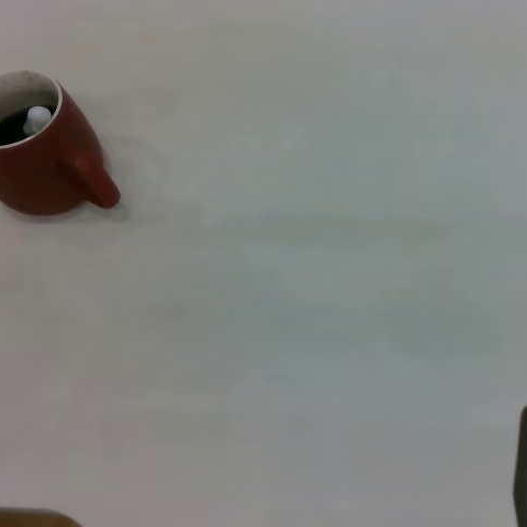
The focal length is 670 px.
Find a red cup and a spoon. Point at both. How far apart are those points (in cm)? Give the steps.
Red cup: at (45, 165), depth ≈ 51.3 cm
Spoon: at (38, 115), depth ≈ 53.1 cm
Gap in the image plane ≈ 4.4 cm
Depth gap = 53.1 - 51.3 = 1.8 cm
Straight-line distance = √(gap in the image plane² + depth gap²) = √(4.4² + 1.8²) = 4.8 cm
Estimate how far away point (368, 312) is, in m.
0.524
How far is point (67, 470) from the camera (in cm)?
46.5
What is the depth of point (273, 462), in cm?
46.8
